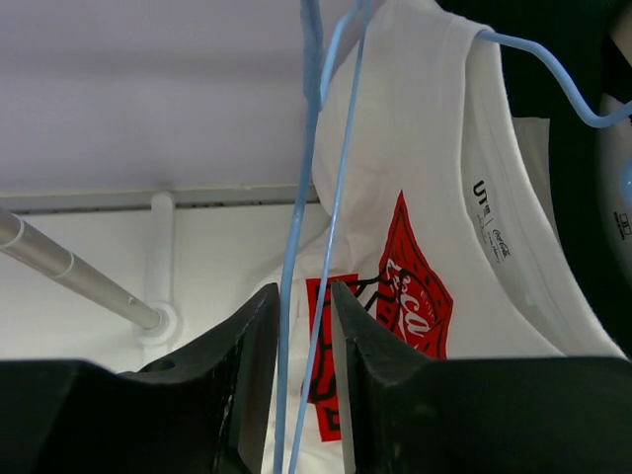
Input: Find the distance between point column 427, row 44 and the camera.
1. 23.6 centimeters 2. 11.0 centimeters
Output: 1. 23.6 centimeters
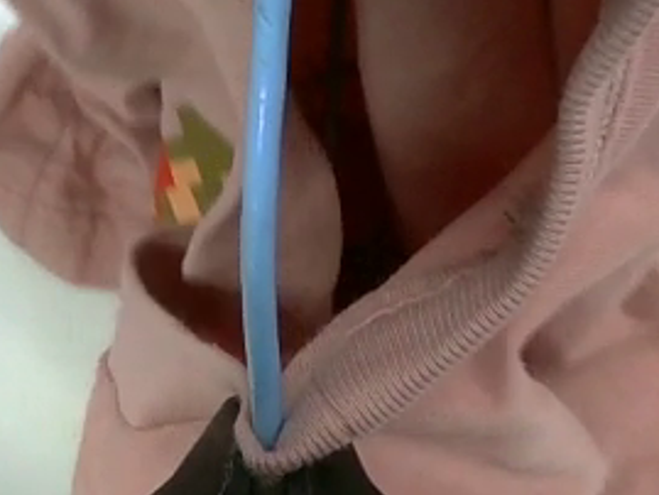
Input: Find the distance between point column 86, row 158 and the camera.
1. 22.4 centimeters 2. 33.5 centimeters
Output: 2. 33.5 centimeters
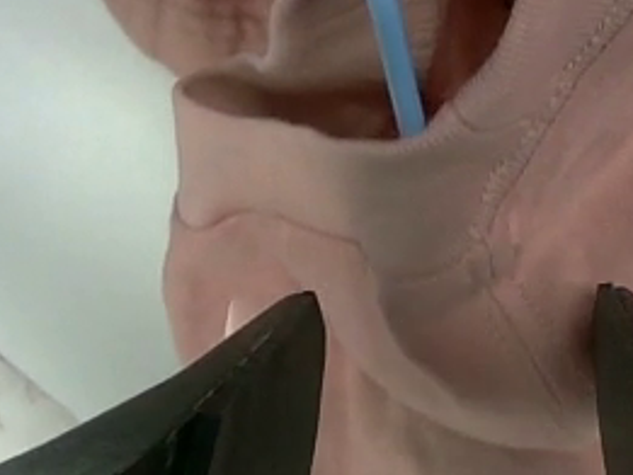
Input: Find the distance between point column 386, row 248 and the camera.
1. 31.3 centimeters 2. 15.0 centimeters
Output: 2. 15.0 centimeters
